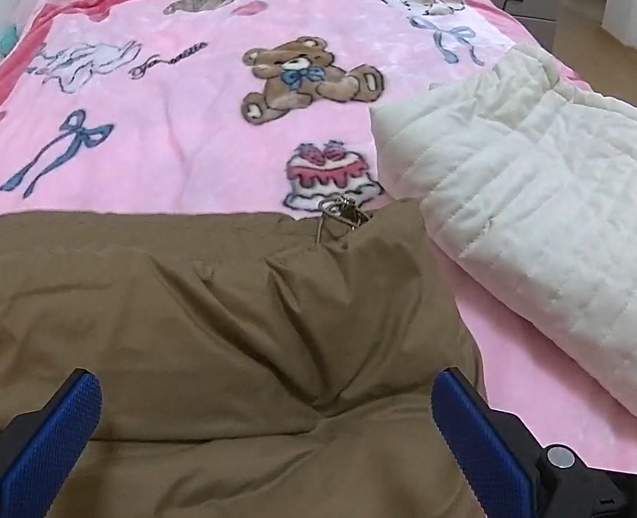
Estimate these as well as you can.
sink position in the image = Sink not found.
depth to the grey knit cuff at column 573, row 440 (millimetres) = Not visible.
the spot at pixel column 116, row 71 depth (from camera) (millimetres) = 600
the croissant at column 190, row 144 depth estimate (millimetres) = Not in this picture.
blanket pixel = column 202, row 117
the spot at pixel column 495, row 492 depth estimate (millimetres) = 74
